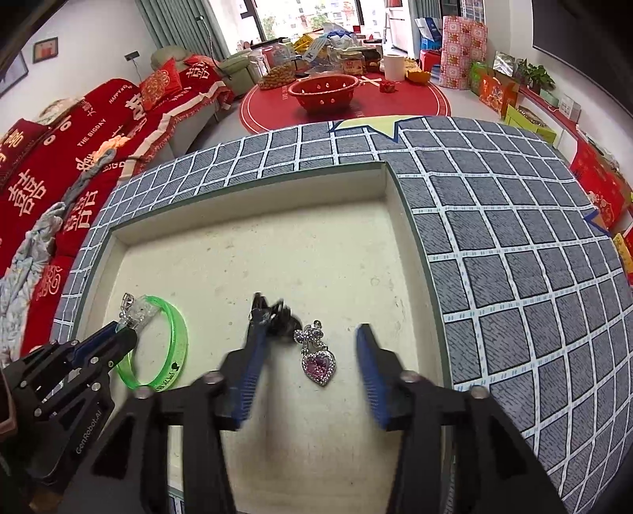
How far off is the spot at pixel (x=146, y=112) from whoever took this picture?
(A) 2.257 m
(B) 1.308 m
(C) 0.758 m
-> (B)
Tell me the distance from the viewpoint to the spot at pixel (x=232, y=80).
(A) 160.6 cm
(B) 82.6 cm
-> (A)
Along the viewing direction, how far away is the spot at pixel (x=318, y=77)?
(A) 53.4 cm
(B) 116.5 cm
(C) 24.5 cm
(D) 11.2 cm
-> (A)
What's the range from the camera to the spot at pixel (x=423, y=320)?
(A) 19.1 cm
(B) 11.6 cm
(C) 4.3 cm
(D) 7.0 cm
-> (B)
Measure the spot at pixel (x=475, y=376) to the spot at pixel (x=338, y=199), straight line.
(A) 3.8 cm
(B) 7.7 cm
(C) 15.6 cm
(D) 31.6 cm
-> (C)
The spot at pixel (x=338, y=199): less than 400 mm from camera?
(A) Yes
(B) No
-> (A)
